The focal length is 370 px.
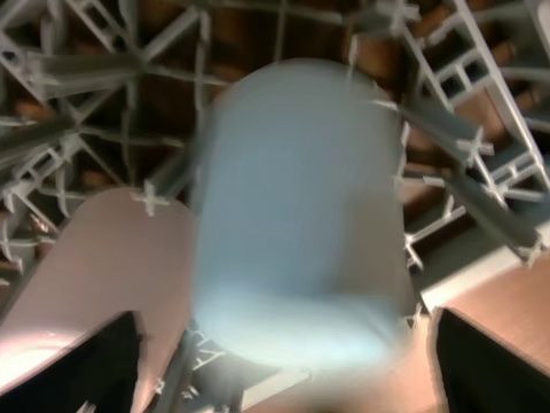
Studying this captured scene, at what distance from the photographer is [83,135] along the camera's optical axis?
0.691 feet

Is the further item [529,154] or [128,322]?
[529,154]

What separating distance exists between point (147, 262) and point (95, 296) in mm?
24

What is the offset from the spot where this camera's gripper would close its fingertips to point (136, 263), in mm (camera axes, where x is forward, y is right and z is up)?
(52, -57, 12)

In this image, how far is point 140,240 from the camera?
0.511 feet

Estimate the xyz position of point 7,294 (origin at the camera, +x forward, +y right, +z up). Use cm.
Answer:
(27.0, -18.9, -6.2)

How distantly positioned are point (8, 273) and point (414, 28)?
0.29m

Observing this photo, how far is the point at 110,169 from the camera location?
0.22 m

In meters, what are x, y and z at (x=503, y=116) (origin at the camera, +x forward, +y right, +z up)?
(0.200, 0.128, 0.050)

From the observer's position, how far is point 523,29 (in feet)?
0.56

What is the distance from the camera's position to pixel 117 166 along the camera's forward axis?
218 millimetres

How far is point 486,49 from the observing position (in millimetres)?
179

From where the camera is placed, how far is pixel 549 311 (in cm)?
26.3

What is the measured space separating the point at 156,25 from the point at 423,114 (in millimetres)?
139

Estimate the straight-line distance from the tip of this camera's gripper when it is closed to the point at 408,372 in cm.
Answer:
24.3

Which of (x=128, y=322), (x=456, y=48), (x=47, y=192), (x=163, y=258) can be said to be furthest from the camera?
(x=47, y=192)

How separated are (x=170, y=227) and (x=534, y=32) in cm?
18.7

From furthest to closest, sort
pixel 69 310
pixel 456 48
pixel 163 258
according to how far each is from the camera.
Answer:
pixel 456 48
pixel 163 258
pixel 69 310

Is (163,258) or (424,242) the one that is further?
(424,242)

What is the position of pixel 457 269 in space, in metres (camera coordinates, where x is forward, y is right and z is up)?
(0.220, 0.111, -0.038)

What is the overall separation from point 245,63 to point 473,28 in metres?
0.12

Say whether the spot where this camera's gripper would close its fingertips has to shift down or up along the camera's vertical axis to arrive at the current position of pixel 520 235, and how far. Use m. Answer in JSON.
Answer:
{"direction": "up", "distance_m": 0.022}

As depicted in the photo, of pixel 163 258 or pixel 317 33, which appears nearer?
pixel 163 258

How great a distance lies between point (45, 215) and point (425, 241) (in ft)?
0.78

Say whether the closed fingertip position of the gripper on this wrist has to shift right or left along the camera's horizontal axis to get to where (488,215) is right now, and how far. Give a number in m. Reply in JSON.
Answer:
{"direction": "right", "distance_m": 0.096}

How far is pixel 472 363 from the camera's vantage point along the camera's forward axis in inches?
3.13

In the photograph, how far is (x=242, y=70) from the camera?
197 mm
